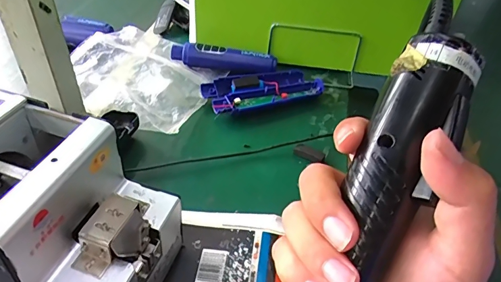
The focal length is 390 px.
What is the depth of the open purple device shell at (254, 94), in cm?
60.7
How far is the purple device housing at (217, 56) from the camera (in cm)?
64.3
